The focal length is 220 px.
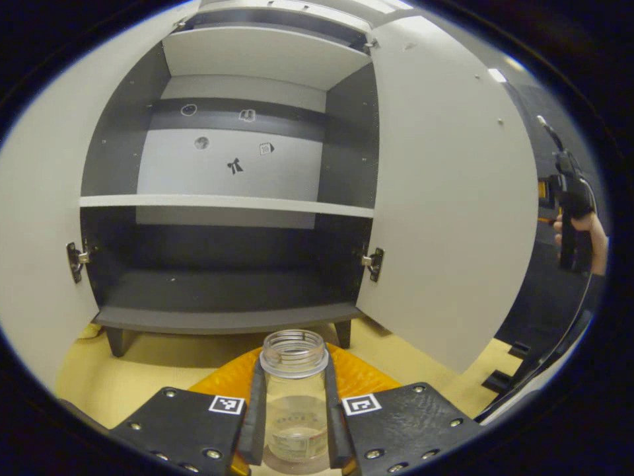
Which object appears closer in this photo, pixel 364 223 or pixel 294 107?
pixel 364 223

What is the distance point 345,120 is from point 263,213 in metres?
0.347

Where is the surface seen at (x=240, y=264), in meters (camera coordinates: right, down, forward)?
(-0.203, 0.079, 0.530)

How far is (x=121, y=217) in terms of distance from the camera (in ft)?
1.052

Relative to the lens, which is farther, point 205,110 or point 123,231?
point 205,110

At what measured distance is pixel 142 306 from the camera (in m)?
0.256

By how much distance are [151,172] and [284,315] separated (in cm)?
49.4

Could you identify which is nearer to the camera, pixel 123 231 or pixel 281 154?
pixel 123 231

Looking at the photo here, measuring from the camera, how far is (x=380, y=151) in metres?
0.345

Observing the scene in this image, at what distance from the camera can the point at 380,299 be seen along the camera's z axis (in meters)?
0.333

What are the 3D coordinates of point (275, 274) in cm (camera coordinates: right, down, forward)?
(-10.4, 10.3, 51.3)

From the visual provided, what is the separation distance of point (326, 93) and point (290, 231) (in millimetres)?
515

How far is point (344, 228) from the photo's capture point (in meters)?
0.454

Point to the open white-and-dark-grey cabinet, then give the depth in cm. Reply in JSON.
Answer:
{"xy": [229, 198], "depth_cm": 24.1}

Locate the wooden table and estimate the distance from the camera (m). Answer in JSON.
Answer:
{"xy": [142, 377], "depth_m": 0.193}

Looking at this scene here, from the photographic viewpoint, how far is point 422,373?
0.341 meters

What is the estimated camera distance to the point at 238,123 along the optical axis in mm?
454

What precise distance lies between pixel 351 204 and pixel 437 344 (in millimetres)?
347

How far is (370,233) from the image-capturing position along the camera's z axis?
375mm

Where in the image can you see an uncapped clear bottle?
(295, 396)
